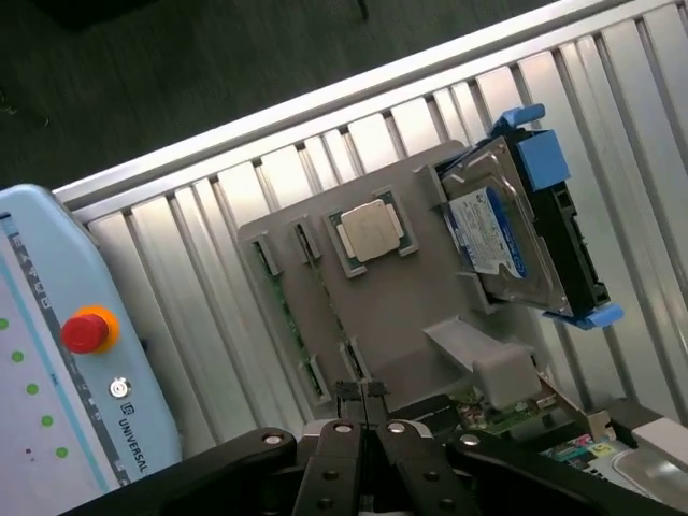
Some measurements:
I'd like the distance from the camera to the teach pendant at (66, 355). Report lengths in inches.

roughly 12.9 inches

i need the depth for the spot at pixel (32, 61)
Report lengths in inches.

roughly 46.2 inches

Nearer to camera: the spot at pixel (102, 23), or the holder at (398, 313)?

the holder at (398, 313)

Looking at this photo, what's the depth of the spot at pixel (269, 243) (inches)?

roughly 13.6 inches

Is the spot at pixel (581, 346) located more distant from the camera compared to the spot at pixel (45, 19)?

nope

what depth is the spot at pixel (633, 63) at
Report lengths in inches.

roughly 14.7 inches

